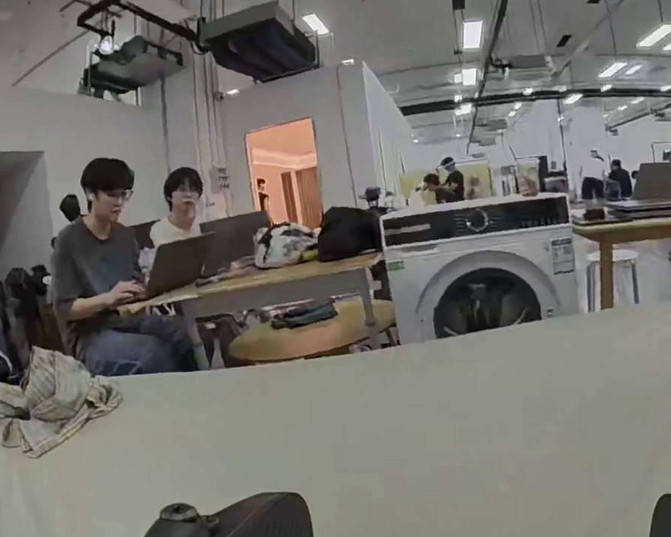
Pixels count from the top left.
Compute the norm of the vector from the spot at column 394, row 164 to the spot at column 172, row 221. (Unit: meters) ~5.52 metres
From the spot at column 225, row 81, how far is the spot at column 438, row 217? (Unit: meters) Looks like 6.17 metres.
How distant is the spot at column 576, row 54 from the spot at column 286, row 66? (Unit: meters) Just about 5.33 metres.
